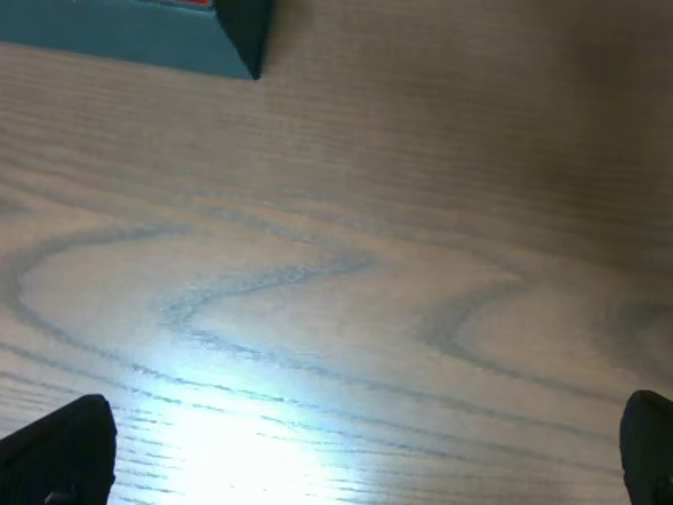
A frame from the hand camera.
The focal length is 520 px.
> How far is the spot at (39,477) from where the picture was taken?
About 7.7 centimetres.
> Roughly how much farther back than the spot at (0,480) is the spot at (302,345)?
About 20.7 centimetres.
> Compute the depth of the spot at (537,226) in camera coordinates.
About 27.0 centimetres.
